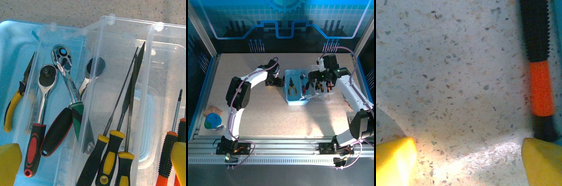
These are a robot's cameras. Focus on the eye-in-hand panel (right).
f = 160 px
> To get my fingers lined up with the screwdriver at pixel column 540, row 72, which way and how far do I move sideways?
4.3 centimetres to the right
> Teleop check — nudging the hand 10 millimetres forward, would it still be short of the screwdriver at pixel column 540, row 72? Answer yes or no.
yes
